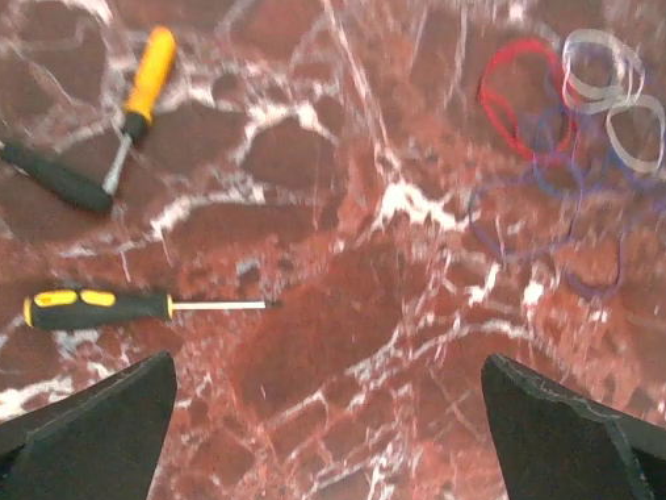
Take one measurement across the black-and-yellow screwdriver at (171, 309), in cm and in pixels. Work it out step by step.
True size ≈ 14.6 cm
Edge pixels: (24, 309), (264, 309)
Apparent size = 264 − 24 = 240 px
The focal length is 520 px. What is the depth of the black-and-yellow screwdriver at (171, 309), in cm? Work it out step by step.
Distance = focal length × true size ÷ apparent size = 520 × 14.6 ÷ 240 = 31.6 cm
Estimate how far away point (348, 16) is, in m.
0.427
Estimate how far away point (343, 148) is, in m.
0.400
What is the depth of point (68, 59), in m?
0.358
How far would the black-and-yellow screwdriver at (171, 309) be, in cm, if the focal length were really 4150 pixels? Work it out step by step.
Distance = focal length × true size ÷ apparent size = 4150 × 14.6 ÷ 240 = 252.5 cm
